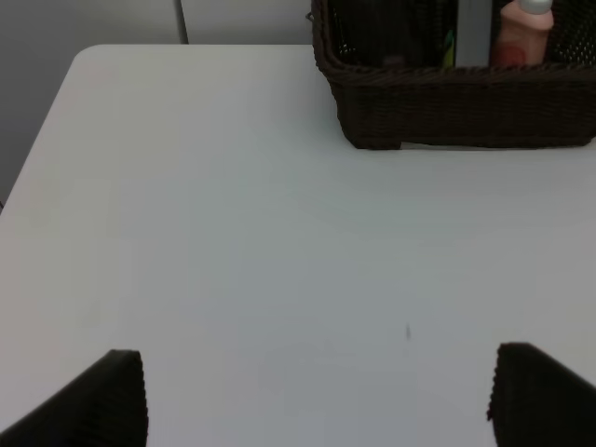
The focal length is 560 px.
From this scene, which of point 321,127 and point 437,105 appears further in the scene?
point 321,127

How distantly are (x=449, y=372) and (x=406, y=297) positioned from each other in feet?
0.209

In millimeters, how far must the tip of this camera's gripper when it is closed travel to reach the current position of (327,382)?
270

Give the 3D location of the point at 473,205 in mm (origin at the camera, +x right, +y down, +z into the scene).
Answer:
(147, -19, 489)

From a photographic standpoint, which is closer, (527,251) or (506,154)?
(527,251)

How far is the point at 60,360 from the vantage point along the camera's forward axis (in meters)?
0.393

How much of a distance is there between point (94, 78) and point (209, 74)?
12.1 cm

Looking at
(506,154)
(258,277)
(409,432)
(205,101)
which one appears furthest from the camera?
(205,101)

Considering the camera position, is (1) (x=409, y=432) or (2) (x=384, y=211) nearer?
(1) (x=409, y=432)

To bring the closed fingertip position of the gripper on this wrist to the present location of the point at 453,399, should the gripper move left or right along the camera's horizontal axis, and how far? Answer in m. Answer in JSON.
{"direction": "right", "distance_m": 0.096}

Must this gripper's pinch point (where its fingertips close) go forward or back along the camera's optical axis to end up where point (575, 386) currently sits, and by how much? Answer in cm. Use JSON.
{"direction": "back", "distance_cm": 2.5}

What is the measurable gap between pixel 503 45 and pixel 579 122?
0.100m

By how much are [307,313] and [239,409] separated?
0.085 m

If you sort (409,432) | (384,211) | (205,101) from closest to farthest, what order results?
(409,432) < (384,211) < (205,101)

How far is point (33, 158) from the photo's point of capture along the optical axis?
52.3 centimetres

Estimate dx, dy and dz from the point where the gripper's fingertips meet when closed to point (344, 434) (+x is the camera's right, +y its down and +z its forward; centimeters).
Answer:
(2.3, 10.2, 23.7)

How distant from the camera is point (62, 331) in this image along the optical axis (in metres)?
0.408

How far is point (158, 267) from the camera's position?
0.445 meters

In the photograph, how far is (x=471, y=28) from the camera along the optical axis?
1.684ft

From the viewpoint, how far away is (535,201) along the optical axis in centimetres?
49.1

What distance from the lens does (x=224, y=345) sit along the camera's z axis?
0.401 metres

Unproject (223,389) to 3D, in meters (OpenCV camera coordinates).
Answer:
(-0.053, 0.109, 0.380)

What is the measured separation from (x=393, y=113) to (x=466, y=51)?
3.77 inches

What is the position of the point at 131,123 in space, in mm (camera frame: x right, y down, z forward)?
(-168, -102, 557)

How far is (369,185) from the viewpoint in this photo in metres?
0.504

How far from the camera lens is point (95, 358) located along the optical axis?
0.395m

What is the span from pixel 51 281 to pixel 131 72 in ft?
0.892
